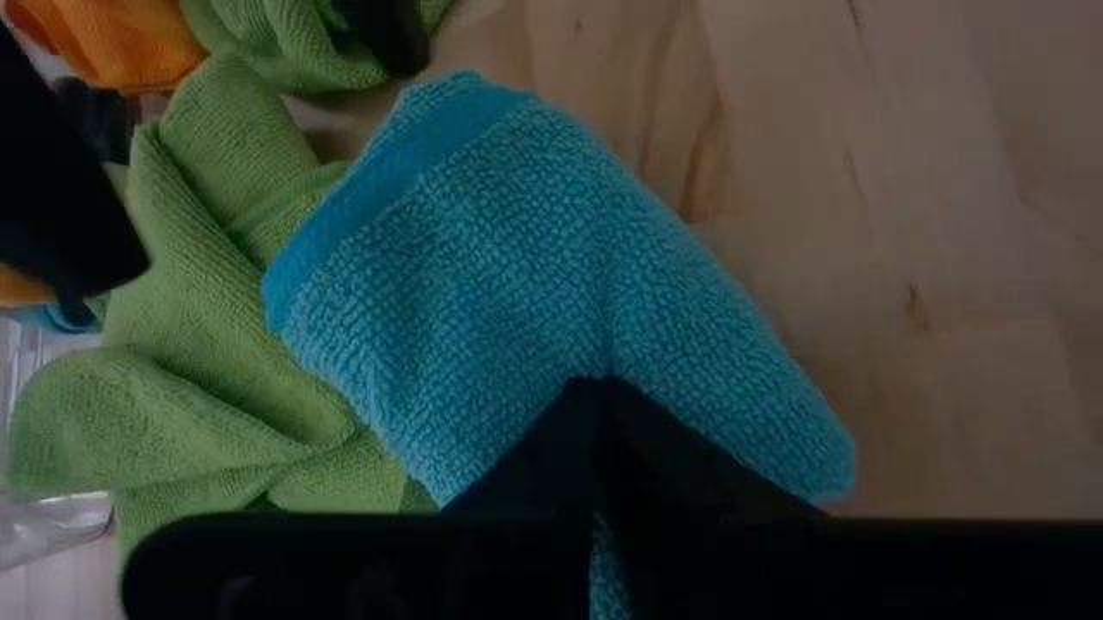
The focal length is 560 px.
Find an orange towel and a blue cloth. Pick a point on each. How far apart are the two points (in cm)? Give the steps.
Orange towel: pixel (124, 42), depth ≈ 23.3 cm
Blue cloth: pixel (492, 272), depth ≈ 10.2 cm
Gap across the image ≈ 20.2 cm
Depth gap = 23.3 - 10.2 = 13.1 cm
Total distance = sqrt(gap across the image^2 + depth gap^2) = sqrt(20.2^2 + 13.1^2) = 24.1 cm
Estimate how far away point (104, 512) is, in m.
0.26
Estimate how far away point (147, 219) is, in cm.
15.8
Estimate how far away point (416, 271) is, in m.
0.10
